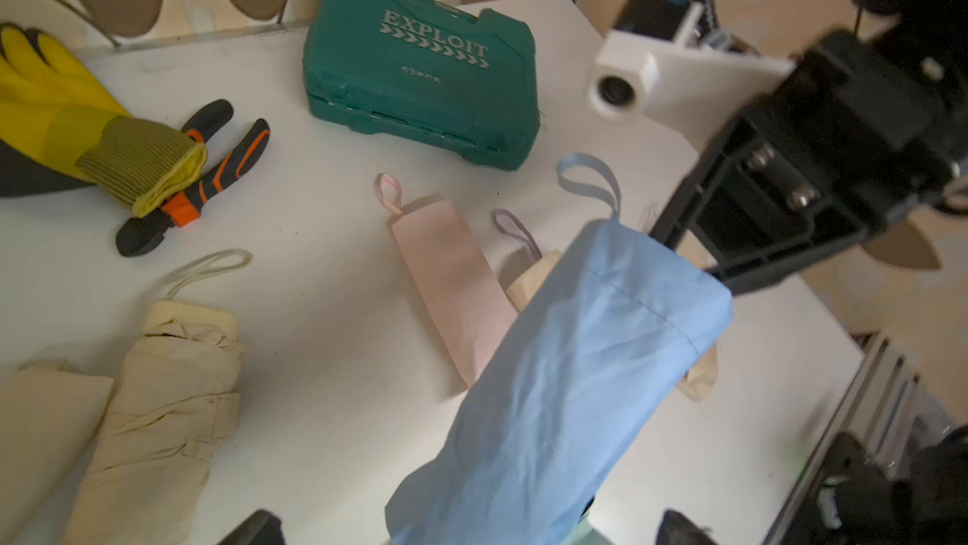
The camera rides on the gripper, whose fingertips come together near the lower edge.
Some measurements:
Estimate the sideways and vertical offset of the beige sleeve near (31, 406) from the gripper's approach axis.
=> left by 260 millimeters, down by 58 millimeters
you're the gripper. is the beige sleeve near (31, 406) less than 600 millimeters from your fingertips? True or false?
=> true
